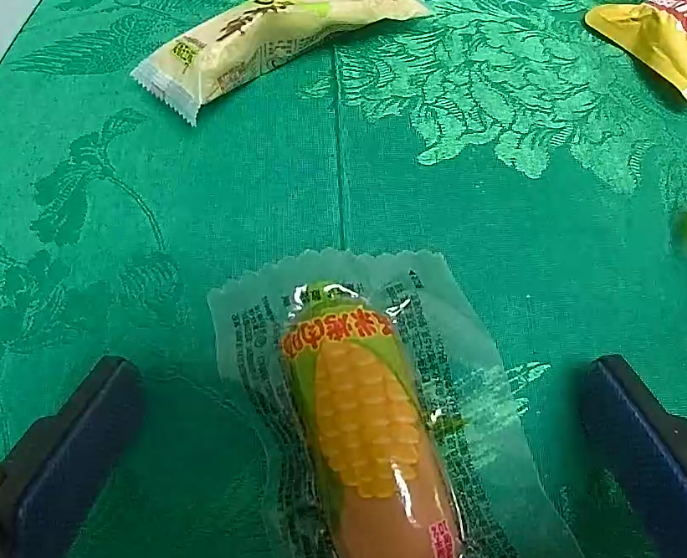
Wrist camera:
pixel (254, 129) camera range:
6.1 inches
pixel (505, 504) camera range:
4.0 inches
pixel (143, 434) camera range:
4.4 inches
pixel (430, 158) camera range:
5.8 inches
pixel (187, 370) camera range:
4.7 inches
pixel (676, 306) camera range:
4.7 inches
